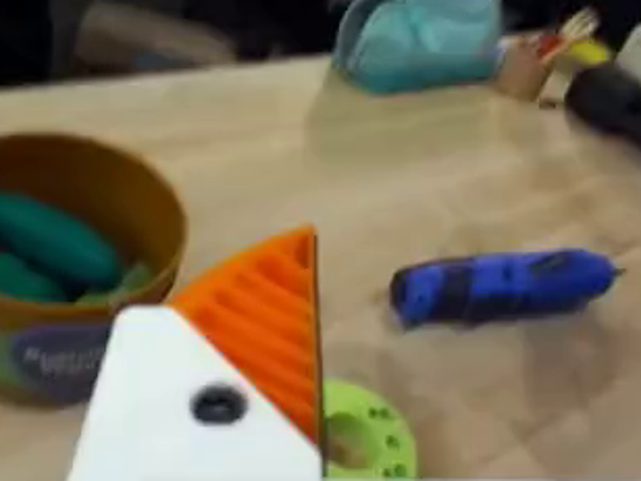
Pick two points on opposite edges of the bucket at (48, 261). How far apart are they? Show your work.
Real span: about 15.3 cm
Edge pixels: (52, 134), (52, 400)
Span in the image = 400 - 134 = 266 px
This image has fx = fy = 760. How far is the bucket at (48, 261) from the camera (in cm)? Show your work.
Depth = focal length * real span / span in the image = 760 * 15.3 / 266 = 43.7 cm
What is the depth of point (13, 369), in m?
0.390
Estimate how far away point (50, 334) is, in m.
0.367
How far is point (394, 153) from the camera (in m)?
0.725
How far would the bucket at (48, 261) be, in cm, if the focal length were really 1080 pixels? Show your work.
Depth = focal length * real span / span in the image = 1080 * 15.3 / 266 = 62.1 cm
